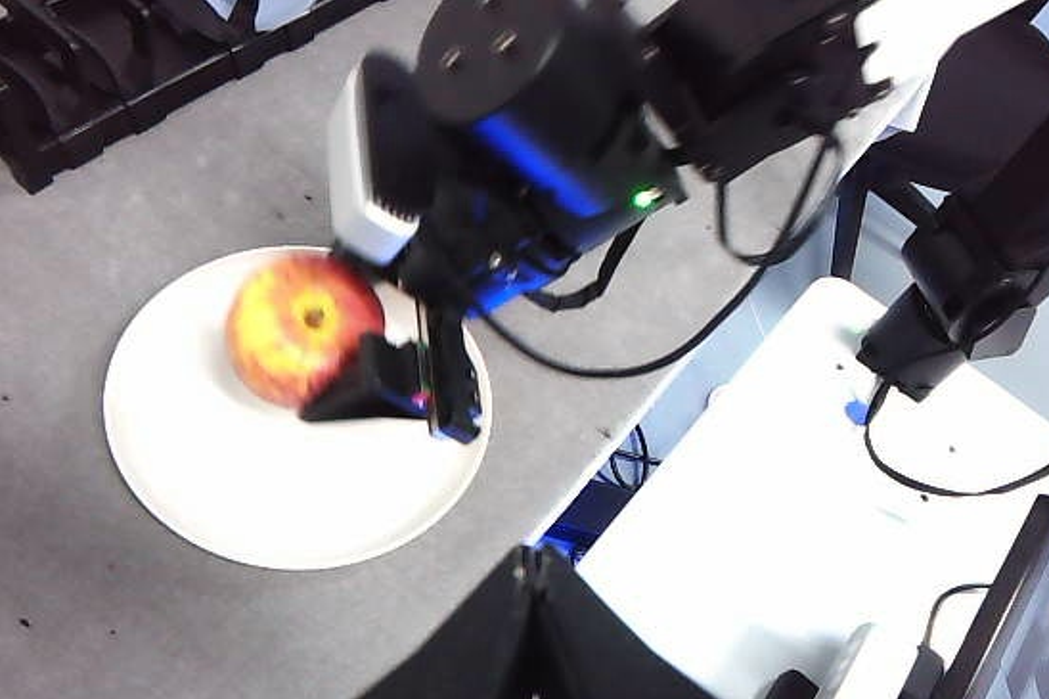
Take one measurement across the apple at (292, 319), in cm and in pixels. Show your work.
True span ≈ 6.2 cm
Edge pixels: (249, 274), (339, 369)
Apparent span = √((339 - 249)² + (369 - 274)²) = 131 px
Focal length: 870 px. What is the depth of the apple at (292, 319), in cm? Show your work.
Depth = focal length × true span / apparent span = 870 × 6.2 / 131 = 41.2 cm
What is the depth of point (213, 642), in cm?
41.7
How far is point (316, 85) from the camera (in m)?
0.612
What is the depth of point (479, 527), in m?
0.480
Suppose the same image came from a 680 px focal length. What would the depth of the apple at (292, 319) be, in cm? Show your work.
Depth = focal length × true span / apparent span = 680 × 6.2 / 131 = 32.2 cm
